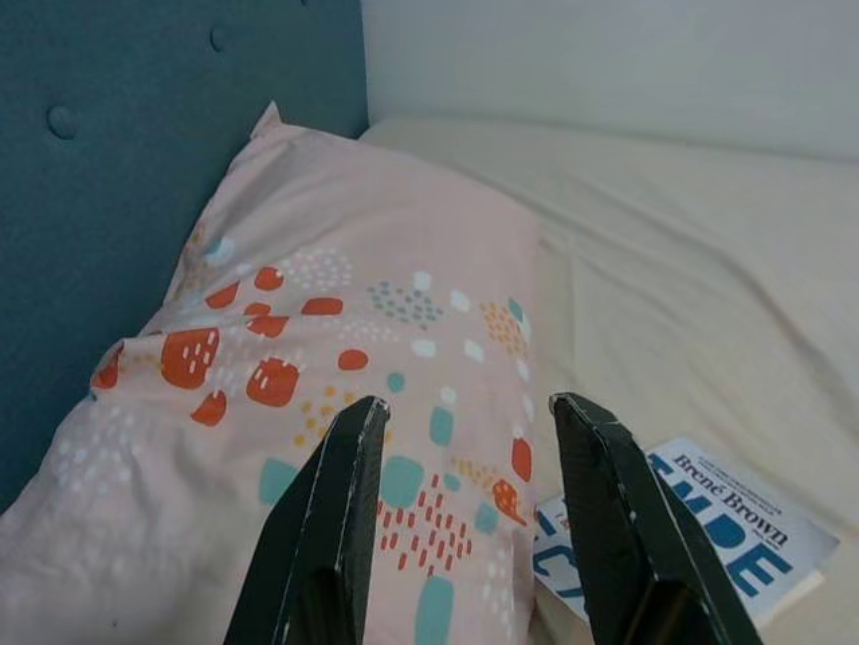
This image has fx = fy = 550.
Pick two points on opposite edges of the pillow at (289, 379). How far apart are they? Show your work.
True size ≈ 31.9 cm
Opposite edges: (93, 378), (527, 381)
Apparent size = √((527 - 93)² + (381 - 378)²) = 434 px
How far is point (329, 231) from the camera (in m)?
0.501
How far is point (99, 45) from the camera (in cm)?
40.8
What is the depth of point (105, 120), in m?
0.424
